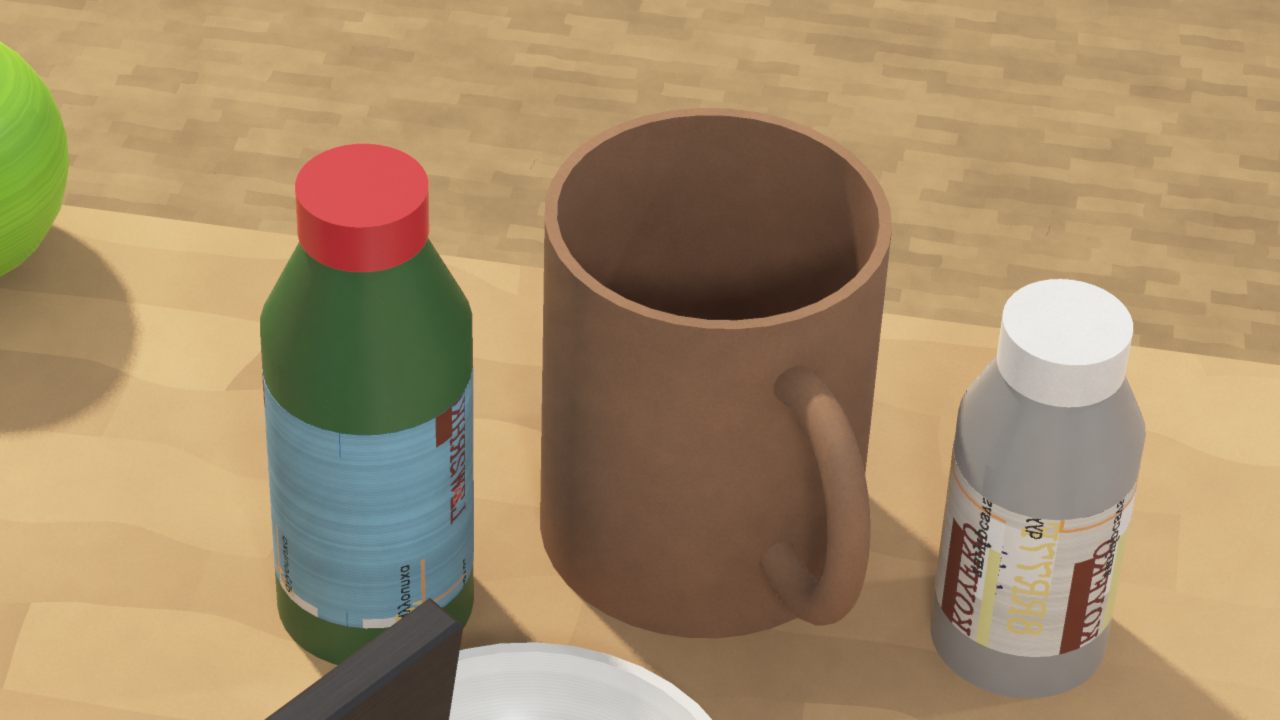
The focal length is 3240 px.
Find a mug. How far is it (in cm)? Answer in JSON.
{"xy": [703, 405], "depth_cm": 75.7}
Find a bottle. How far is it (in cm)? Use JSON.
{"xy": [367, 408], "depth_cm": 74.0}
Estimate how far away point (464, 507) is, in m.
0.78
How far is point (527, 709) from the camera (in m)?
0.77
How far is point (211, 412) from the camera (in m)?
0.87
